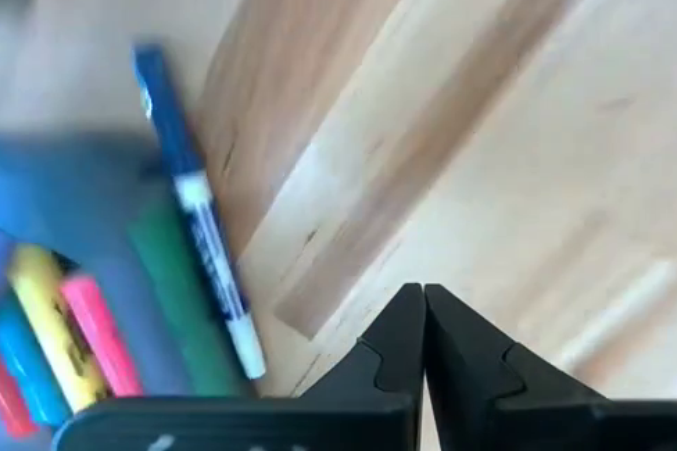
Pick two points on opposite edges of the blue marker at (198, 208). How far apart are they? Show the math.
Physical size ≈ 13.6 cm
Edges: (141, 44), (258, 377)
Apparent size = √((258 − 141)² + (377 − 44)²) = 353 px
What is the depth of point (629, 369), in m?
0.173
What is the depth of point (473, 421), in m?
0.067
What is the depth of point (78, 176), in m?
0.148
